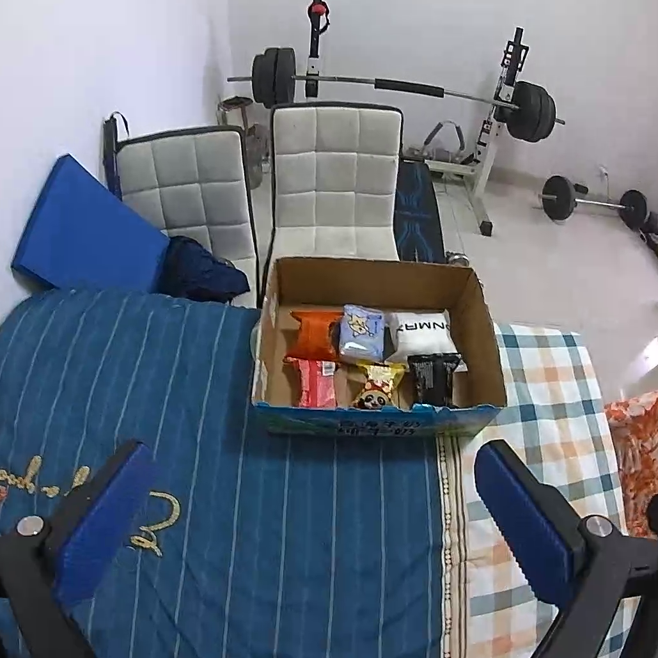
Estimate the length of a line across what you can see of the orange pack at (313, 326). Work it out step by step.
True span ~ 8.5 cm
Opposite edges: (312, 360), (315, 307)
Span in the image = sqrt((315 - 312)**2 + (360 - 307)**2) = 53 px
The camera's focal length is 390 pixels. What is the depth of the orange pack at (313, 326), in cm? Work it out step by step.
Distance from the camera = focal length * true span / span in the image = 390 * 8.5 / 53 = 62.5 cm
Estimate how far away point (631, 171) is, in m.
1.840
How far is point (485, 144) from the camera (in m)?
1.803
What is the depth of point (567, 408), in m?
0.579
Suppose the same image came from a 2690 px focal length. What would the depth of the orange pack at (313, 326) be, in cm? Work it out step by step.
Distance from the camera = focal length * true span / span in the image = 2690 * 8.5 / 53 = 431.4 cm
